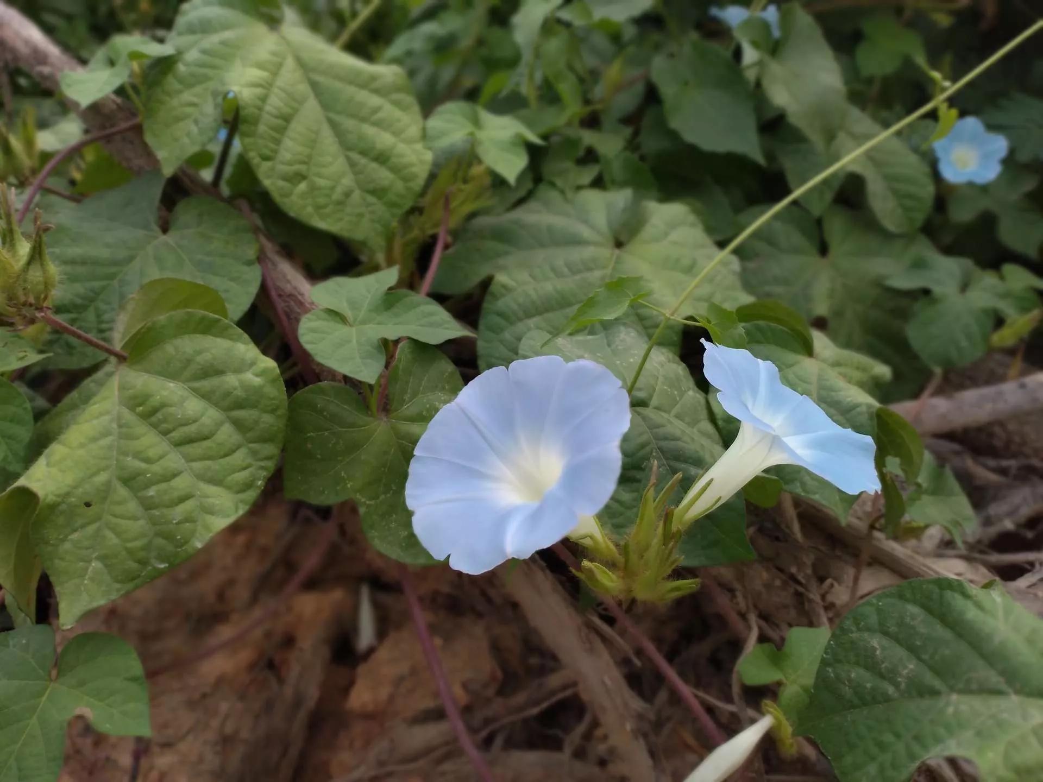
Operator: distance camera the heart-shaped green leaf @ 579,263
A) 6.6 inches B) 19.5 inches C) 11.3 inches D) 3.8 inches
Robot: C) 11.3 inches
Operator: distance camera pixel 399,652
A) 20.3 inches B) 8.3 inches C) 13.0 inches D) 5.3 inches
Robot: C) 13.0 inches
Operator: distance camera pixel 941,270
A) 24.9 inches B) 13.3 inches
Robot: B) 13.3 inches
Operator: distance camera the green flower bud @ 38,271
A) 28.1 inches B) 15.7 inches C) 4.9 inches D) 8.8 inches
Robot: D) 8.8 inches
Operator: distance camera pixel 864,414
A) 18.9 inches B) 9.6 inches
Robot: B) 9.6 inches
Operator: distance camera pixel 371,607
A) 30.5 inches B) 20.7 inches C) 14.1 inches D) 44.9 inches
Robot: C) 14.1 inches
